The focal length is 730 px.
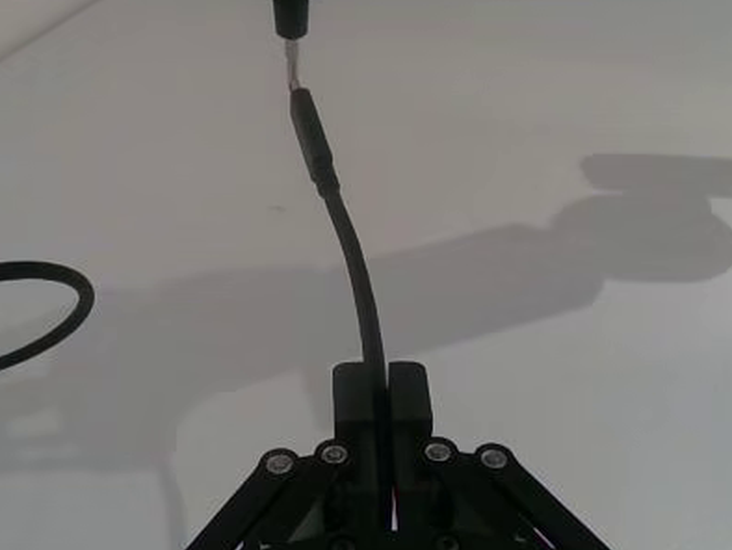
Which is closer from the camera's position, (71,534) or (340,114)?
(71,534)

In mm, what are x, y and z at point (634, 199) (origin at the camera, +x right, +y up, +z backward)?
(139, 39, -383)

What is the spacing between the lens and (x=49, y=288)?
350mm

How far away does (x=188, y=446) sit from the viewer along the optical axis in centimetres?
28.1

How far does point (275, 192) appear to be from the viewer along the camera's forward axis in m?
0.401

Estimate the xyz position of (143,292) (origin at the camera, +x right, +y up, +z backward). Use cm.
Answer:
(-10.6, -0.9, -34.7)

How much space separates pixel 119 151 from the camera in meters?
0.440

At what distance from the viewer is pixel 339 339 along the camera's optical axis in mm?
320

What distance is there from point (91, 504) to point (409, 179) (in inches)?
9.16

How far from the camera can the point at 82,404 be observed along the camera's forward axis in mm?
298

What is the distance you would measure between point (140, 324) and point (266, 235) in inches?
3.15

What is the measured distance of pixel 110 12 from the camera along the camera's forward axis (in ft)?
1.969

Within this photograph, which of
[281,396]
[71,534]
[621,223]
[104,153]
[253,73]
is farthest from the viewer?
[253,73]

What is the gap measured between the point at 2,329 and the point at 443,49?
0.345m

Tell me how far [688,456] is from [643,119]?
0.238 metres

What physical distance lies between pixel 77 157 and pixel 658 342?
338 mm

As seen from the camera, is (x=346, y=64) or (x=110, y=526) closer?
(x=110, y=526)

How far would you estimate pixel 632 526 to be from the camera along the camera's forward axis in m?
0.250

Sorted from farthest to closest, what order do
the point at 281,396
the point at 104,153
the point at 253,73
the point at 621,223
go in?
the point at 253,73, the point at 104,153, the point at 621,223, the point at 281,396

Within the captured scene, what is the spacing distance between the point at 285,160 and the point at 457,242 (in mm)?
121

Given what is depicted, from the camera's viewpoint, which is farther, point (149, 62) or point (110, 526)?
point (149, 62)

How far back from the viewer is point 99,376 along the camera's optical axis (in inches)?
12.17

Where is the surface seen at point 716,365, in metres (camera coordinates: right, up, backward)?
(0.144, -0.037, -0.300)
